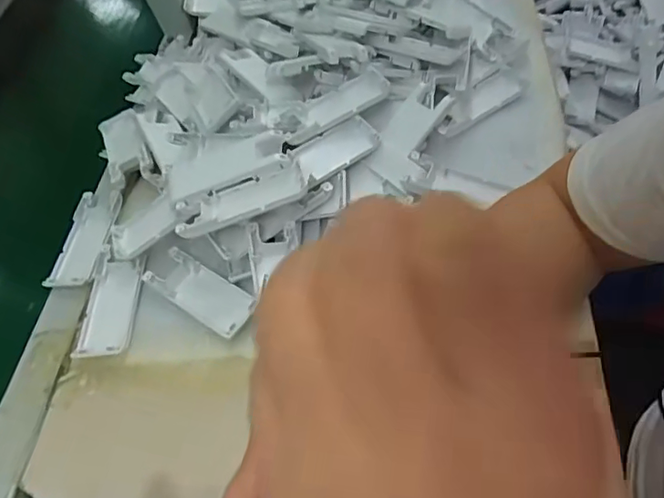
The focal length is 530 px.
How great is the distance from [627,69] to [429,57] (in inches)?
11.86

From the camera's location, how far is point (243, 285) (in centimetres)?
44.5

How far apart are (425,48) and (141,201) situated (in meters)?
0.311

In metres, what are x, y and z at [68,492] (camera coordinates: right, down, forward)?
(-0.181, 0.168, 0.384)

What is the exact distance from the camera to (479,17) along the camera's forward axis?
528 mm

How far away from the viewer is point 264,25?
584 millimetres

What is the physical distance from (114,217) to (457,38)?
1.214 feet

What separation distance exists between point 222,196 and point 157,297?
0.328ft

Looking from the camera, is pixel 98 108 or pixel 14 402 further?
pixel 98 108

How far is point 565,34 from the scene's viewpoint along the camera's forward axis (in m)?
0.646

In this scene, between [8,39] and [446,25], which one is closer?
[446,25]

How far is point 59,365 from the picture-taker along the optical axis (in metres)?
0.437

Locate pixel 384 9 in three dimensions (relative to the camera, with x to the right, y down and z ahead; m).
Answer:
(0.053, -0.239, 0.529)

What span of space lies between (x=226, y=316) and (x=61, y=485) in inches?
6.22

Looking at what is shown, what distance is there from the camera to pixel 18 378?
438 millimetres

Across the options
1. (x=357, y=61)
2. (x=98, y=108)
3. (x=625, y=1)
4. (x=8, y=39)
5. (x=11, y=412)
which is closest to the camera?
(x=11, y=412)

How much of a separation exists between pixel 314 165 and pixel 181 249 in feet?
0.442

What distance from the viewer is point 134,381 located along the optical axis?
41.8 centimetres

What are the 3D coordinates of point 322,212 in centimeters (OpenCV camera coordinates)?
(-0.8, -3.1, 44.6)

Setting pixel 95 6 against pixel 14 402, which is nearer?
pixel 14 402

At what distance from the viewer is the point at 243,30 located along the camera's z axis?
584 mm

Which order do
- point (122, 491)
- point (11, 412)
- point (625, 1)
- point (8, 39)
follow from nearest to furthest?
1. point (122, 491)
2. point (11, 412)
3. point (625, 1)
4. point (8, 39)

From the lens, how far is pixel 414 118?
477 millimetres
